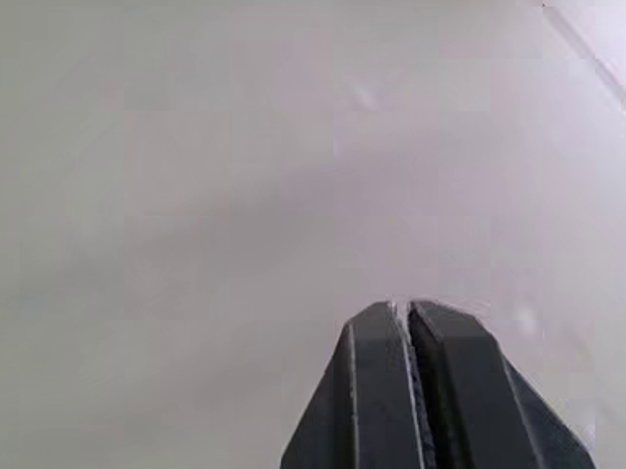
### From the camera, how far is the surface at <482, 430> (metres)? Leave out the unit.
0.063

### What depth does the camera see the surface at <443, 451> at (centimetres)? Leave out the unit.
6.3

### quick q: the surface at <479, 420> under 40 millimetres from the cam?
no

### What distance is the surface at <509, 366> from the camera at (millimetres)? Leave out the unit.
75

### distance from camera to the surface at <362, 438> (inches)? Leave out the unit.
2.5

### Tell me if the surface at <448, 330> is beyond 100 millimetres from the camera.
no

